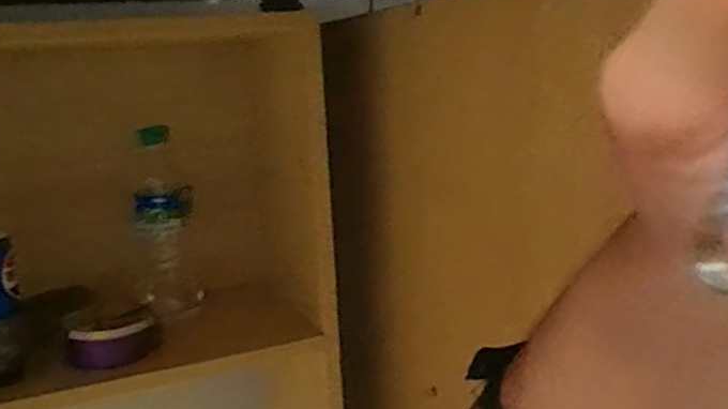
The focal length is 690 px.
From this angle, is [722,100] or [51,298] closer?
[722,100]

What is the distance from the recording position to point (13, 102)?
787 millimetres

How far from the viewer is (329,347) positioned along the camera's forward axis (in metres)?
0.732

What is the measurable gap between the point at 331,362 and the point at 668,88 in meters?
0.654

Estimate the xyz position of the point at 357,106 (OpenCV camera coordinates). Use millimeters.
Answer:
(-8, -113, 788)

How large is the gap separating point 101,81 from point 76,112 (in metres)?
0.048

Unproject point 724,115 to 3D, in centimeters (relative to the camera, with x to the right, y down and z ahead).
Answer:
(6.2, -1.5, 12.0)

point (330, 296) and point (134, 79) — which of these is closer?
point (330, 296)

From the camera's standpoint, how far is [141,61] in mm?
837

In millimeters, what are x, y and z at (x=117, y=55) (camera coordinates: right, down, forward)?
(-301, -182, 824)

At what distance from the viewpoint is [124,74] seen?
0.838 m

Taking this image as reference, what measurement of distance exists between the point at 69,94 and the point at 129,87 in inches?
2.77

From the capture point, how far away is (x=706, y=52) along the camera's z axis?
0.368 feet

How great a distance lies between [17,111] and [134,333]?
31.7 cm

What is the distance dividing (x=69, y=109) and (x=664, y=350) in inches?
31.02

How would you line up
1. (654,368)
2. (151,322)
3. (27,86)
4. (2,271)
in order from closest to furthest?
(654,368)
(2,271)
(151,322)
(27,86)

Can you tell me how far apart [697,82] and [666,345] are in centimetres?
9.4

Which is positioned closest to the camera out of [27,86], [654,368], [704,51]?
[704,51]

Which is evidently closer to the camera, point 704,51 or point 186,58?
point 704,51

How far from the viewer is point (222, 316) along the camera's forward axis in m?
0.926

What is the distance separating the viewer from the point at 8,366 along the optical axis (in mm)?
664

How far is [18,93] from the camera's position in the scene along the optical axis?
78.5 centimetres

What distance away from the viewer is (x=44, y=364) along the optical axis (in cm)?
67.1
